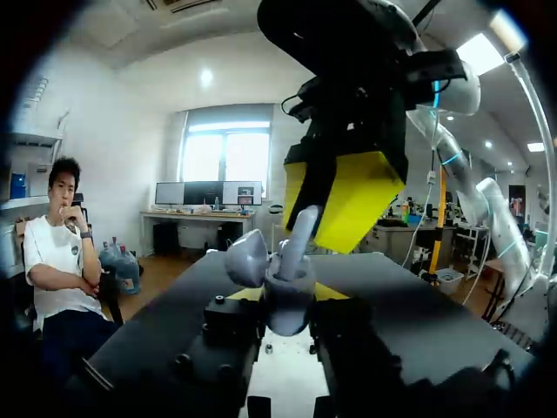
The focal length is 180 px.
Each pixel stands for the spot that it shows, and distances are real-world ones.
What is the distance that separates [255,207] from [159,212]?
141.6 cm

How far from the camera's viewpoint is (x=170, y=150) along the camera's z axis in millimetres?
2642

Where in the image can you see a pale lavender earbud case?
[287,300]

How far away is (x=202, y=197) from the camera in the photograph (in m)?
2.42

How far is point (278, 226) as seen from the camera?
2357 mm

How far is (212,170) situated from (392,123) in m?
3.11

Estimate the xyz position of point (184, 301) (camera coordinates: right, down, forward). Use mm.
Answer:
(-213, 184, 305)

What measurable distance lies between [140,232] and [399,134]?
304.2cm

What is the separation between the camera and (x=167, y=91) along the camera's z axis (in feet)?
6.04

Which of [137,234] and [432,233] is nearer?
[432,233]

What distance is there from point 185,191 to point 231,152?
3.237 feet

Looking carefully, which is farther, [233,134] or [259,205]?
[233,134]

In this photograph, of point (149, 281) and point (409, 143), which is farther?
point (409, 143)

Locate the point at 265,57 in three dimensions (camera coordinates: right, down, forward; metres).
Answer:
(-0.255, -1.836, 1.565)

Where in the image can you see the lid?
(245, 258)

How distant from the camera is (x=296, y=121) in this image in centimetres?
277.7

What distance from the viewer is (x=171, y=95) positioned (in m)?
1.98

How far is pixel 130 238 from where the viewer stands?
1.86m

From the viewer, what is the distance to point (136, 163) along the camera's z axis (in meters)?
1.91
